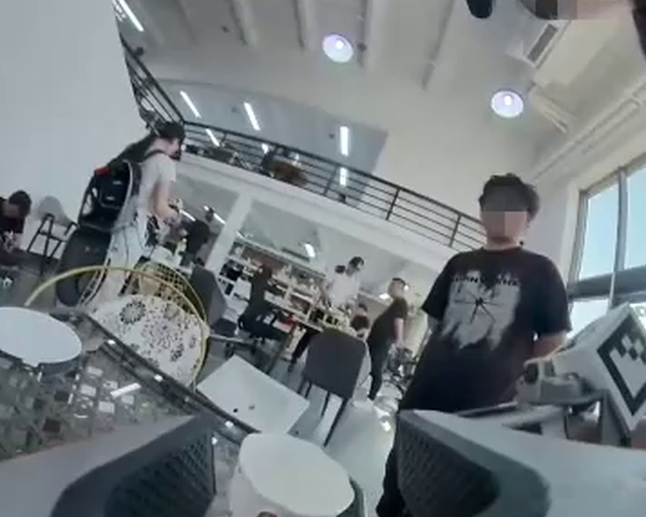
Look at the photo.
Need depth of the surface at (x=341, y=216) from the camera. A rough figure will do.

about 468 cm

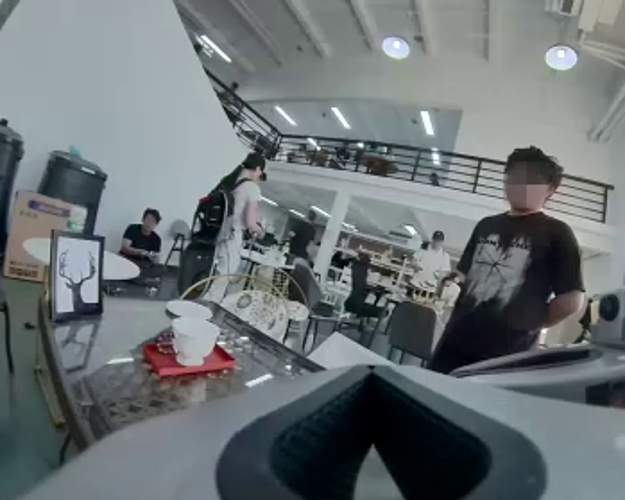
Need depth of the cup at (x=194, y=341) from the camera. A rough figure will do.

about 57 cm

